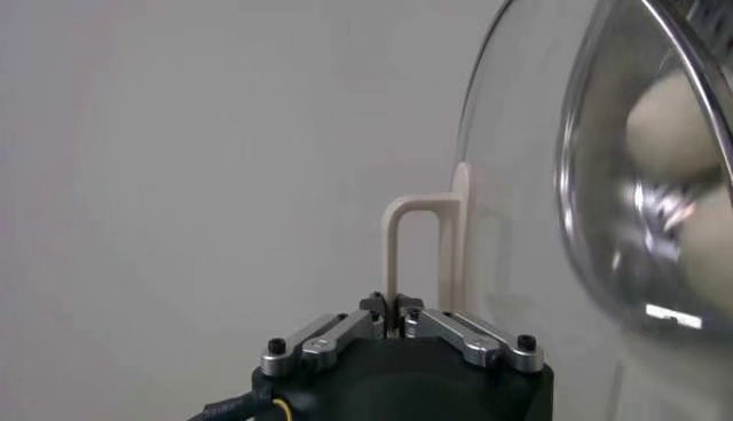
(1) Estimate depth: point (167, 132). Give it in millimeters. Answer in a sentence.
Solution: From where the picture was taken, point (167, 132) is about 531 mm away.
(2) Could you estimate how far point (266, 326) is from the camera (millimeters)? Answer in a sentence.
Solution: The estimated depth of point (266, 326) from the camera is 533 mm.
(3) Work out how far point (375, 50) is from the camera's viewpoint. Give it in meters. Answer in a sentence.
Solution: The camera sees point (375, 50) at a depth of 0.501 m.
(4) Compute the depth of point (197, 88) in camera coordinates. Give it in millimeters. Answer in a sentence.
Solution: The camera sees point (197, 88) at a depth of 525 mm.
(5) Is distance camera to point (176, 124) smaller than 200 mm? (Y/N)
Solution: N
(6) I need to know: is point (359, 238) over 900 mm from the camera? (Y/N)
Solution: N
